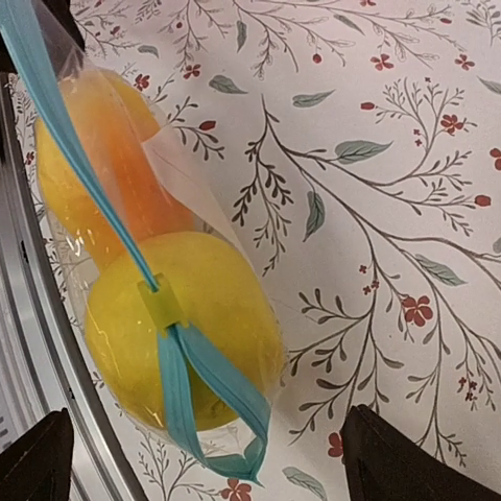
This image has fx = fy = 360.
(1) fingertips—the rounded bright yellow fruit at <214, 282> distance, in inches?
Solution: 1.8
